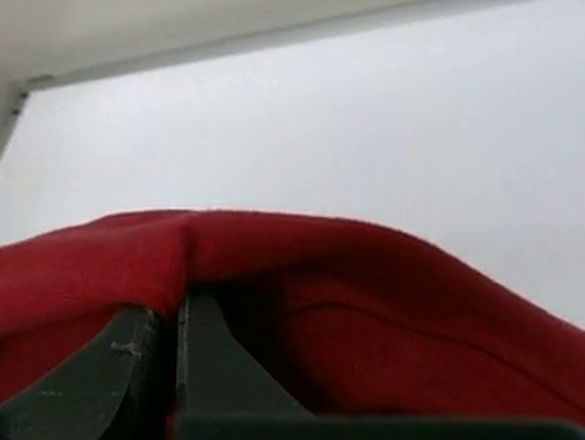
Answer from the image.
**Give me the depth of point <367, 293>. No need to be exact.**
Around 15 centimeters.

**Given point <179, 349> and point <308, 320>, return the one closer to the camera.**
Point <179, 349>.

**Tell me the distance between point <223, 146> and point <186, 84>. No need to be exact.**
Around 12 centimeters.

